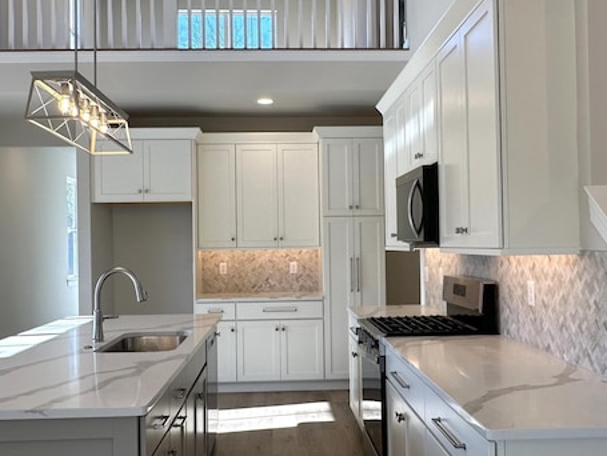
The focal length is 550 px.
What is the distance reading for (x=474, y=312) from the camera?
2993mm

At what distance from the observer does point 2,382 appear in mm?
2030

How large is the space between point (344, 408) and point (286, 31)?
3222mm

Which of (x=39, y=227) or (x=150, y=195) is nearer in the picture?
(x=150, y=195)

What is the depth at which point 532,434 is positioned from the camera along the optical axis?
146 cm

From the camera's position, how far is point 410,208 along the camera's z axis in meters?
2.82

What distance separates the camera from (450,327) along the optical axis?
116 inches

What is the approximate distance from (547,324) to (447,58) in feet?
4.11

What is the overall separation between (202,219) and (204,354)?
2.20 m

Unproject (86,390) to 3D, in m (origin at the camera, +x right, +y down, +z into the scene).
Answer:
(-0.75, 0.56, 1.91)

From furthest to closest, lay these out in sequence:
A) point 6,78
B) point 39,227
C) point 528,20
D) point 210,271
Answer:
point 39,227 → point 210,271 → point 6,78 → point 528,20

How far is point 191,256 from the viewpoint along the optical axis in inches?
231

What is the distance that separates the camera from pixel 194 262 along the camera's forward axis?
517cm

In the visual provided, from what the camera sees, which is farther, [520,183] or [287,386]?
[287,386]

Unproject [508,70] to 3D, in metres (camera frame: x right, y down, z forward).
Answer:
(0.73, -0.57, 1.99)

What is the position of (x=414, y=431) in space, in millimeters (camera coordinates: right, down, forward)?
(459, 845, 2310)

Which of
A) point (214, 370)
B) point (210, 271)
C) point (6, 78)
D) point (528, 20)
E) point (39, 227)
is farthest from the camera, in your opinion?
point (39, 227)

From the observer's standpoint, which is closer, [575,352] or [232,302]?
[575,352]

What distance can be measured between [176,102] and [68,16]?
3.64ft

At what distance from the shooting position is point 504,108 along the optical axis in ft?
6.55

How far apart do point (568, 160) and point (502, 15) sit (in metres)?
0.57

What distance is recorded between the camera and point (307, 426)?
13.8ft

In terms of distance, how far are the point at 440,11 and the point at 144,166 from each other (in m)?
2.88
